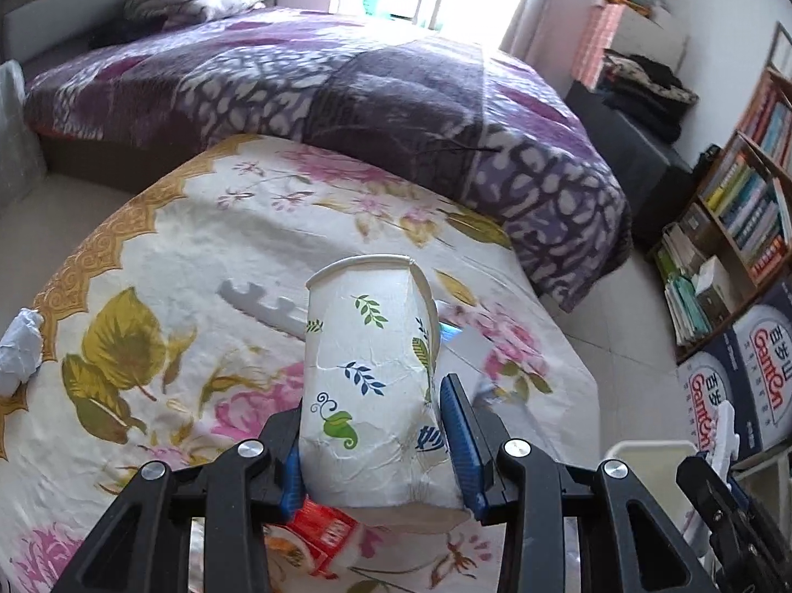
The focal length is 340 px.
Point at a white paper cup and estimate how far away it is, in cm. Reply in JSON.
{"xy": [374, 455], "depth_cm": 7.7}
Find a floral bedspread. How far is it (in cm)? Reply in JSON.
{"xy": [152, 368], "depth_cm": 22.9}
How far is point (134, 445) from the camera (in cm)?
18.9
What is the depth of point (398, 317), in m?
0.099
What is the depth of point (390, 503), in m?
0.073
